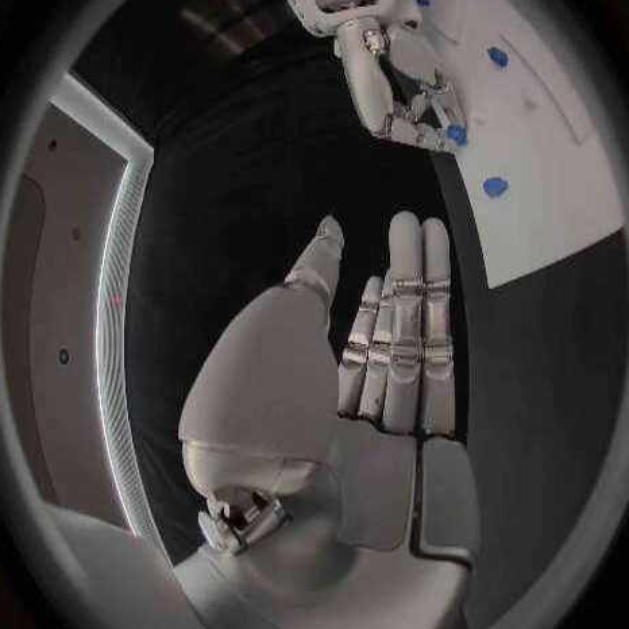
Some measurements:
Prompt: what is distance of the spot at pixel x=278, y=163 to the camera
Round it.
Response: 76cm

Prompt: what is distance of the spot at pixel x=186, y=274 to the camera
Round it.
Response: 82cm

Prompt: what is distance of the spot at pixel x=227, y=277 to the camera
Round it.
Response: 76cm

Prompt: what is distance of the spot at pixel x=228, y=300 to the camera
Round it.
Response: 75cm

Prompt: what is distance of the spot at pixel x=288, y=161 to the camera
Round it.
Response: 74cm

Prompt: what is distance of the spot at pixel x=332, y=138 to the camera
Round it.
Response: 69cm

